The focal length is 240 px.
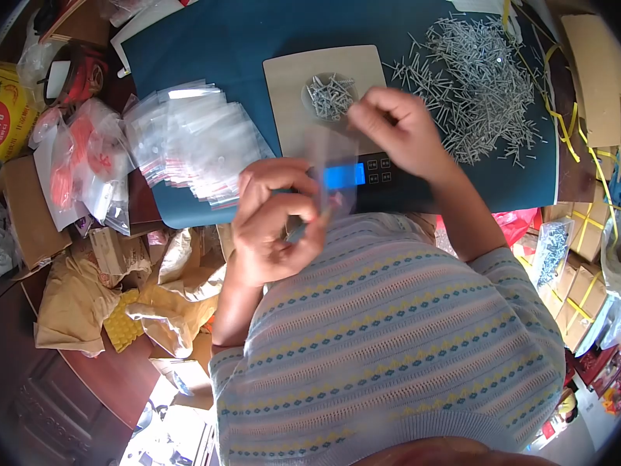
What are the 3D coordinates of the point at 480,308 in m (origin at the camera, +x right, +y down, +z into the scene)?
(0.148, 0.065, 0.161)

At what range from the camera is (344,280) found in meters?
0.211

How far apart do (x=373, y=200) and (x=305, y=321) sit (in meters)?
0.272

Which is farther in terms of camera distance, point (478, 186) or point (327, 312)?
point (478, 186)

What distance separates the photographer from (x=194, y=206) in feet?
1.197

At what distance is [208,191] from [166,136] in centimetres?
12.1

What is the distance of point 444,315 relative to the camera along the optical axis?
0.165 metres

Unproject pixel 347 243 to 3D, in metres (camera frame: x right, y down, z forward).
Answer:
(0.041, 0.012, 0.268)

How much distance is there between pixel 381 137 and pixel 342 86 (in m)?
0.119

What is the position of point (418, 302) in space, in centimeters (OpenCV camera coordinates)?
(8.9, 5.7, 17.7)

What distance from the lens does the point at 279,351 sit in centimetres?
19.1

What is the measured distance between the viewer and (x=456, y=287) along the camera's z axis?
0.177 metres

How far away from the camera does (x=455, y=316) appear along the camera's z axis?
16.2 centimetres

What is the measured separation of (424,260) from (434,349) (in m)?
0.081

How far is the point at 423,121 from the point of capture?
180 mm

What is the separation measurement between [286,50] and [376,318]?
1.175 ft

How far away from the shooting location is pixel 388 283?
0.194 metres

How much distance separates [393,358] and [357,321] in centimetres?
4.4

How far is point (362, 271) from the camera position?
210 mm
